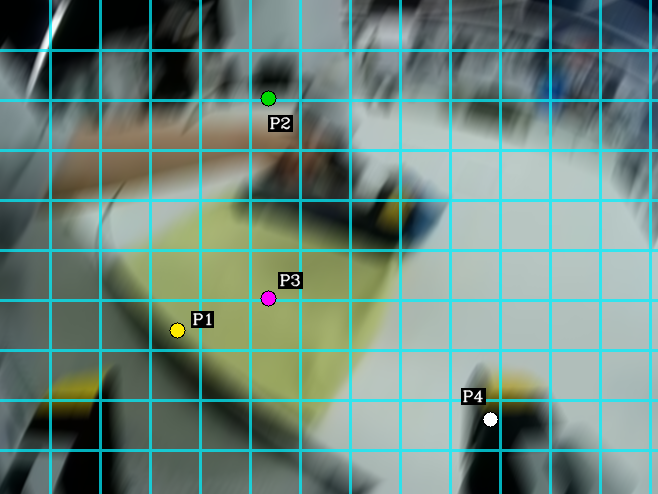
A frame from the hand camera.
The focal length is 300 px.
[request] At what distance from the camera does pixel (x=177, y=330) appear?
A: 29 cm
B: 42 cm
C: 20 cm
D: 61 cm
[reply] A: 29 cm
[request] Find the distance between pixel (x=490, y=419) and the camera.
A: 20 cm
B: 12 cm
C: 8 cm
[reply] C: 8 cm
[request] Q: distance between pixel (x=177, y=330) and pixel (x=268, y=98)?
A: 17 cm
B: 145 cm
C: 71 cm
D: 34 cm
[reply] B: 145 cm
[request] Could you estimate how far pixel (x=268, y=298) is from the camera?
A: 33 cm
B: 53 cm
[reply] A: 33 cm
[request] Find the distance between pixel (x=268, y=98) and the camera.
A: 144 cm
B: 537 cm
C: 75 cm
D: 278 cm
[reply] A: 144 cm
